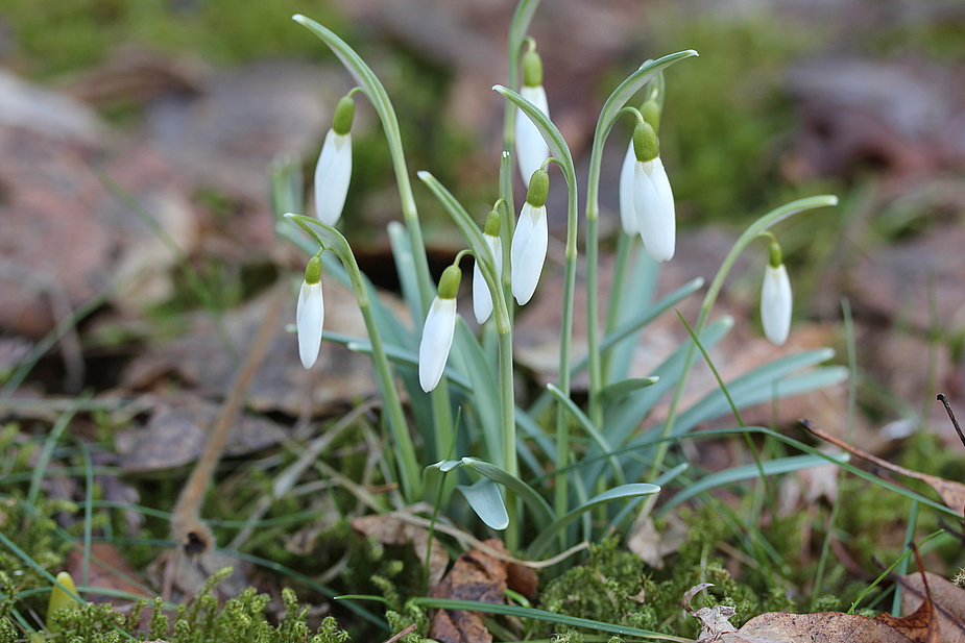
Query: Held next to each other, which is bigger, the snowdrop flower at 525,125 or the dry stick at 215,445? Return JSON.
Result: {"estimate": "dry stick"}
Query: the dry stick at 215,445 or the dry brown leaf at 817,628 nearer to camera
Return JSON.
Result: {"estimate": "dry brown leaf"}
